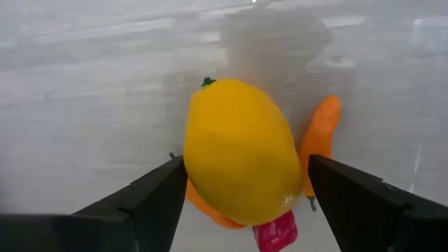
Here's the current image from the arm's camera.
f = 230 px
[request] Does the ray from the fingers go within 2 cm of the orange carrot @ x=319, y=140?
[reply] No
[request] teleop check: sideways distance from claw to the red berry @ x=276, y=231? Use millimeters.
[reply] right by 17
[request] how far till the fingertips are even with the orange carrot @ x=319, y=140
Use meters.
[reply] 0.010
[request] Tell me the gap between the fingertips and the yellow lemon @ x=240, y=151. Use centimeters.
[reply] 2.2
